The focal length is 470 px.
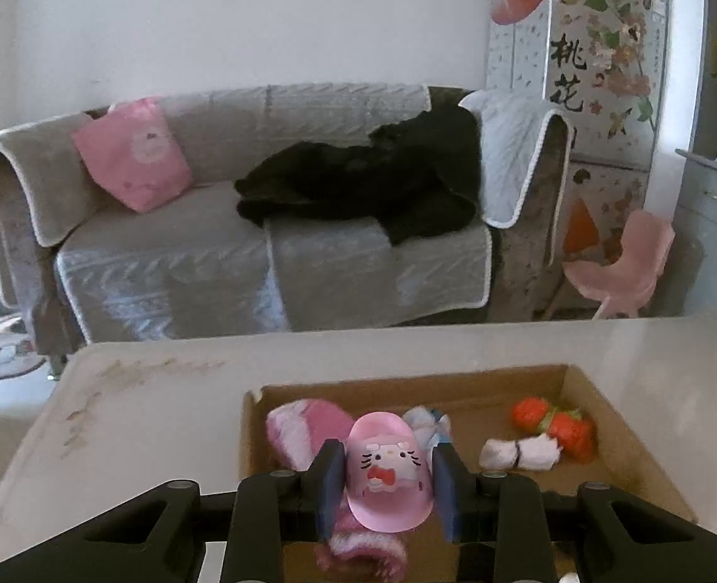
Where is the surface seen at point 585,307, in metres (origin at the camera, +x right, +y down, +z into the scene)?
(0.819, 0.044, 1.582)

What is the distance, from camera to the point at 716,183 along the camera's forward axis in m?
1.12

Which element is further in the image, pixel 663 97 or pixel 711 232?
pixel 663 97

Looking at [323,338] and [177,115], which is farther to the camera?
[177,115]

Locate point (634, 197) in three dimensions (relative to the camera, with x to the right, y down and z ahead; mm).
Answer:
(969, -363, 1464)

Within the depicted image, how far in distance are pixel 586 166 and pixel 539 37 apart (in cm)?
45.0

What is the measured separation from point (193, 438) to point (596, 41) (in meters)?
1.51

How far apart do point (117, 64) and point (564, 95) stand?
5.041 feet

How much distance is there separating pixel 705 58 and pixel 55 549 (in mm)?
1723

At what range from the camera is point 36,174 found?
3.275 feet

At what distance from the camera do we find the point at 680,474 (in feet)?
1.17

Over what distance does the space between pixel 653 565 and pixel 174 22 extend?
6.134 ft

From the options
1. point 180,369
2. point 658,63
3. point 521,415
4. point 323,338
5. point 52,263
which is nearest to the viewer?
point 521,415

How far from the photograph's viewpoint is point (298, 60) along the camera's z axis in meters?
1.58

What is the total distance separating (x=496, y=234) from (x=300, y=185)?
52.6 cm

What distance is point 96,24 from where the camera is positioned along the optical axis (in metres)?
1.36

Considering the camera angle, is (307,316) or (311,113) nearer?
(307,316)

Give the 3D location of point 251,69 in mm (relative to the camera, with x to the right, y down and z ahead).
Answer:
(-394, -815, 1565)

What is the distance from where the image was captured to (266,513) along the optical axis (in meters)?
0.08

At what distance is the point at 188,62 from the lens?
1511 mm

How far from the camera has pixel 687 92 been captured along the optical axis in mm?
1196

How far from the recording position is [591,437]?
0.39 metres

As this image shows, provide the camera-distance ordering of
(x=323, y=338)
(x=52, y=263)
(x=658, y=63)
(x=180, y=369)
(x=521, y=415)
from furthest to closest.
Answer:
(x=658, y=63), (x=52, y=263), (x=323, y=338), (x=180, y=369), (x=521, y=415)
